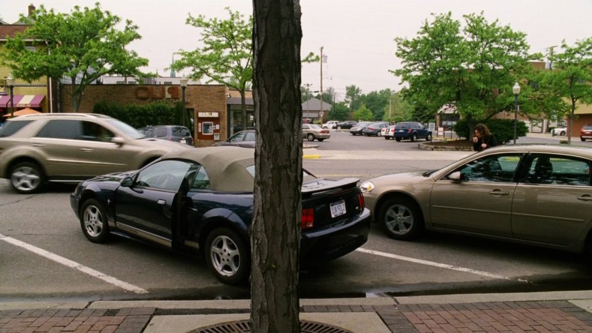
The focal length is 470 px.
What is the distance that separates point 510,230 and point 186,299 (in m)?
4.05

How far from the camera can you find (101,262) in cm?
590

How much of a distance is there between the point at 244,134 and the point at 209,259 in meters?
15.1

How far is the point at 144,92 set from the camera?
32.7 meters

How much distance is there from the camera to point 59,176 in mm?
10789

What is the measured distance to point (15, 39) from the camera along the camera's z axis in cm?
2889

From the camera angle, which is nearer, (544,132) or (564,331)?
(564,331)

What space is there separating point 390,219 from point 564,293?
280cm

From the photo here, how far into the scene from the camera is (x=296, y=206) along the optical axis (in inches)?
111

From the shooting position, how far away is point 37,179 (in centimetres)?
1072

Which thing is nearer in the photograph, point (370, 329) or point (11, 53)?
point (370, 329)

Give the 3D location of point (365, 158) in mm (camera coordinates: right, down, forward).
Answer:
(3428, -412, 23062)

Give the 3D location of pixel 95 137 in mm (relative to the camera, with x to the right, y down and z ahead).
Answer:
(-4710, -683, 10984)

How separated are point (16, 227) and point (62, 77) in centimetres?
2558

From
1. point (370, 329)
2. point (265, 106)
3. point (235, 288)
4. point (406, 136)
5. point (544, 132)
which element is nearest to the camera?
point (265, 106)

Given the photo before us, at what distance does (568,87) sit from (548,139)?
836 inches

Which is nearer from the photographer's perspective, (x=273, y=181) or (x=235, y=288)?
(x=273, y=181)

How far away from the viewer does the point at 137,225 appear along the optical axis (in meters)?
5.95

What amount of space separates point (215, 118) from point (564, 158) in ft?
93.7

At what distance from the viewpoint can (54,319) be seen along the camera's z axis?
3936mm

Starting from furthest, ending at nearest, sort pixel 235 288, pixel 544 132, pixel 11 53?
pixel 544 132
pixel 11 53
pixel 235 288

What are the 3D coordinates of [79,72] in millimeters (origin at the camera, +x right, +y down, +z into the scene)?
(-13142, -5716, 28469)

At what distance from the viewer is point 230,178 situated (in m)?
5.36
